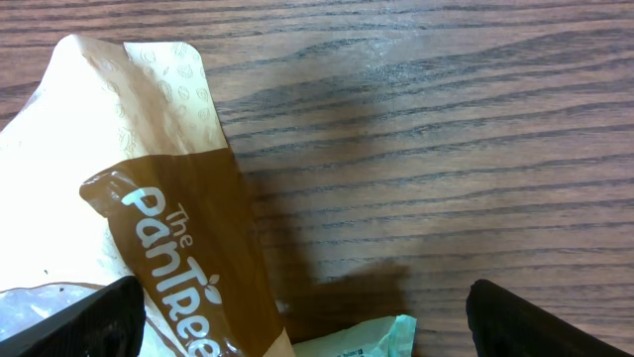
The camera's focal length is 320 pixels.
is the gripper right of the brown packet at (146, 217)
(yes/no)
Yes.
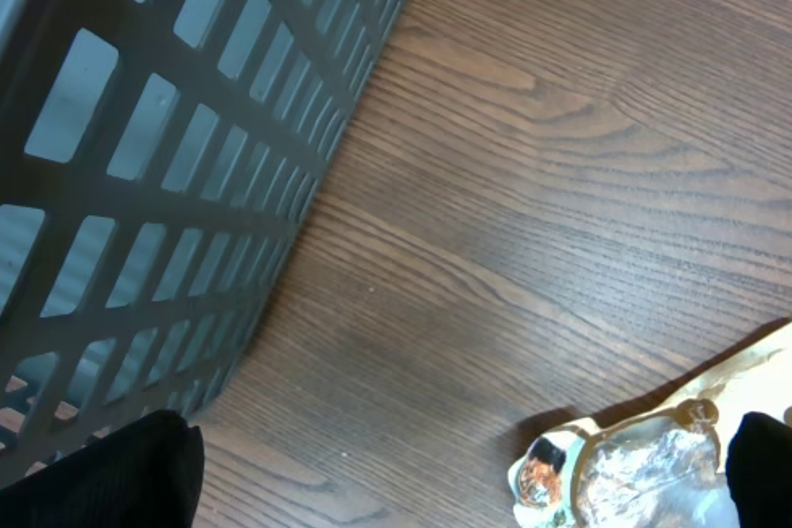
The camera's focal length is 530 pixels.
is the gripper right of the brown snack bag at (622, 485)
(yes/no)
No.
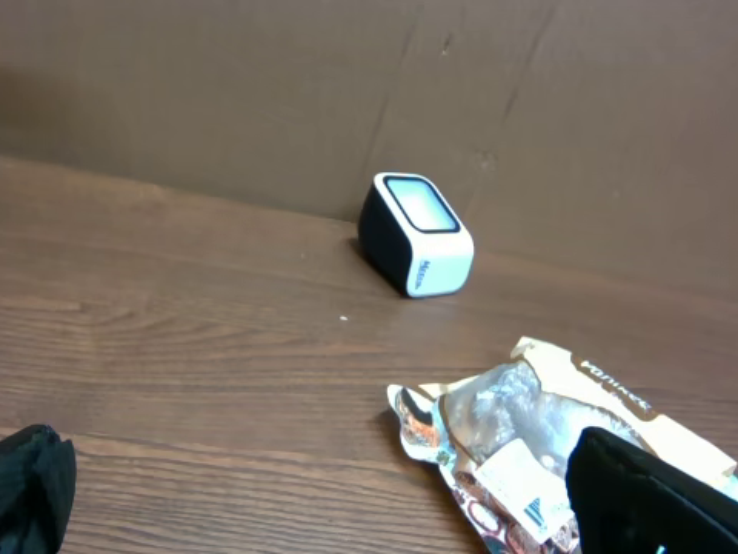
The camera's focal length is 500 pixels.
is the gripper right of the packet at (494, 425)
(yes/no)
No.
